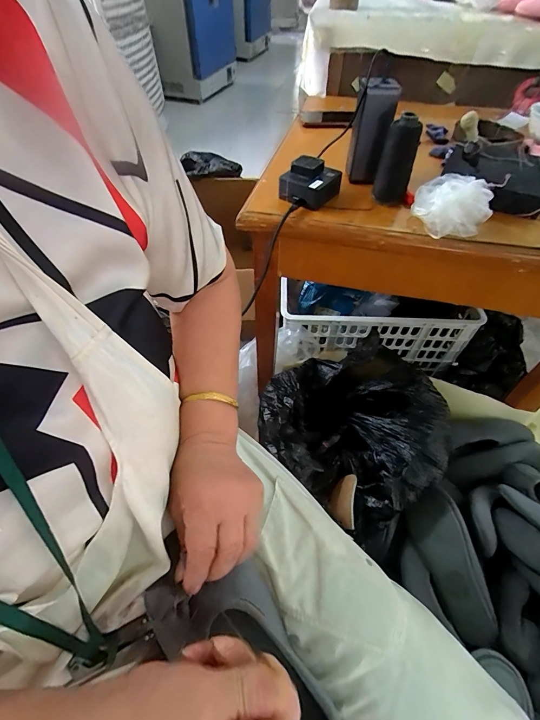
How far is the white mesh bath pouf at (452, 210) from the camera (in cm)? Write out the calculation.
Endpoints: (411, 212), (492, 212)
Physical span ~ 11.2 cm
Span in the image = 492 - 411 = 81 px
Focal length ~ 340 px
Depth = focal length * physical span / span in the image = 340 * 11.2 / 81 = 47.0 cm
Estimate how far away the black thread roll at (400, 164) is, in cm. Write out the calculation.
Endpoints: (410, 112), (385, 205)
Physical span ~ 13.7 cm
Span in the image = sqrt((410 - 385)**2 + (205 - 112)**2) = 96 px
Depth = focal length * physical span / span in the image = 340 * 13.7 / 96 = 48.5 cm
